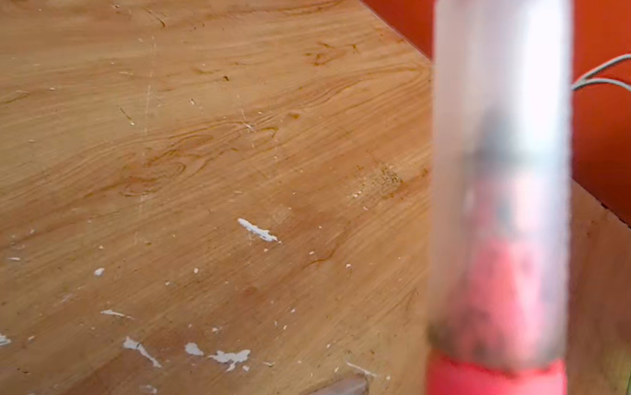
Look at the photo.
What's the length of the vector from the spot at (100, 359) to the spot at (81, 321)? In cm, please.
2.2 centimeters
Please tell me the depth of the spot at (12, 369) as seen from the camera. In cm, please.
28.2 centimeters
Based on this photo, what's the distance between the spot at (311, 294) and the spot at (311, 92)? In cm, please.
22.1 centimeters
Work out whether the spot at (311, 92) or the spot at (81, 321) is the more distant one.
the spot at (311, 92)
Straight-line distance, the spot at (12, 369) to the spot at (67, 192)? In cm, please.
10.5 centimeters
